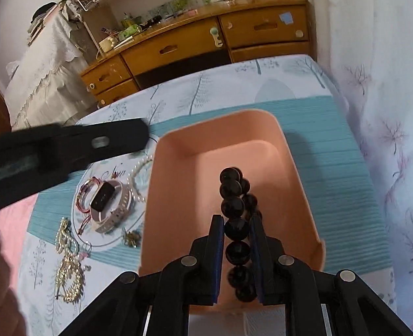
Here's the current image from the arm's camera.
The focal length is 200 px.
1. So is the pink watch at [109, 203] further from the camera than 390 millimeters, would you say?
Nope.
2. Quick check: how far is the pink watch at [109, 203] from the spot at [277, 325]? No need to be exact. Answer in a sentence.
Measured in 3D, the distance from the pink watch at [109, 203] to the spot at [277, 325] is 30 centimeters.
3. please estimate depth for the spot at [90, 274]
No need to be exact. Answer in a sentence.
Along the camera's viewing axis, the spot at [90, 274] is 24 centimeters out.
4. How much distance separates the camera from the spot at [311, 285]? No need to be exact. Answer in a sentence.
In camera coordinates, the spot at [311, 285] has a depth of 6 centimeters.
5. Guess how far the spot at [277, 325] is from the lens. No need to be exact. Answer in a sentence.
The spot at [277, 325] sits 13 centimeters from the camera.
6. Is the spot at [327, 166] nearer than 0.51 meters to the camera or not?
Yep.
